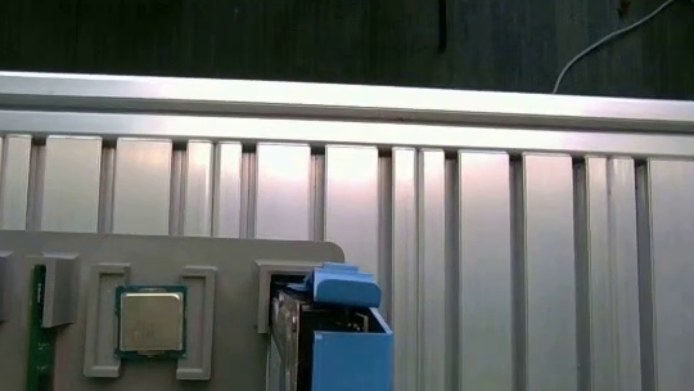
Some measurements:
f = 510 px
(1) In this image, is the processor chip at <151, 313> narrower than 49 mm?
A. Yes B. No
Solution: A
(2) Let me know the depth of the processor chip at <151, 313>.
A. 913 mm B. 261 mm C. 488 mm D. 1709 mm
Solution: B
